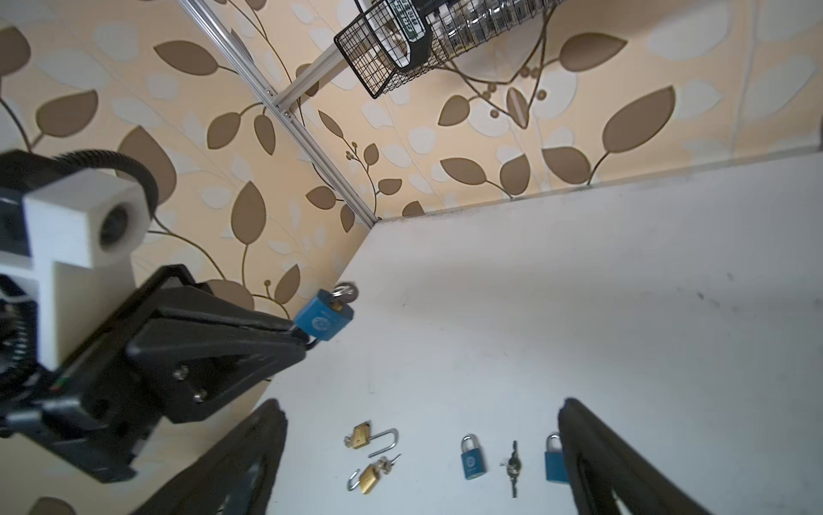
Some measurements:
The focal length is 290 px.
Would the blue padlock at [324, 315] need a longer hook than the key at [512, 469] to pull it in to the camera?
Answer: no
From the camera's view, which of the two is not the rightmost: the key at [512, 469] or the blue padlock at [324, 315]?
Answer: the blue padlock
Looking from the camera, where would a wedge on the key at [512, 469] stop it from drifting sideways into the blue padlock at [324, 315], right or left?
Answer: left
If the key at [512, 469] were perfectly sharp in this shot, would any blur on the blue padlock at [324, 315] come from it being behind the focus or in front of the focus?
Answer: in front of the focus
